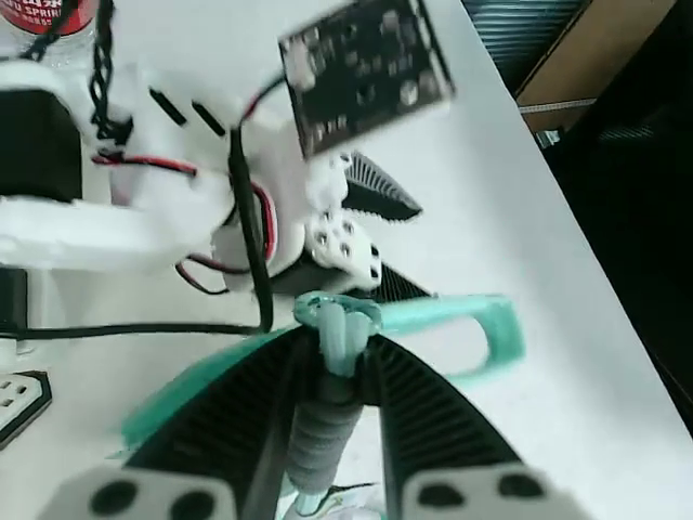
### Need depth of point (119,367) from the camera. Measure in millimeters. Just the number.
322

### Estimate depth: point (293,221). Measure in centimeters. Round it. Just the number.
17

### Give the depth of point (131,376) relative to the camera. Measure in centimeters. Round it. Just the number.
32

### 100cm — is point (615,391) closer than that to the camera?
yes

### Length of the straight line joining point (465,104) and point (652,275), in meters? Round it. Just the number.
0.29

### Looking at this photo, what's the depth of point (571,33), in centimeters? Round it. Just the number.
109

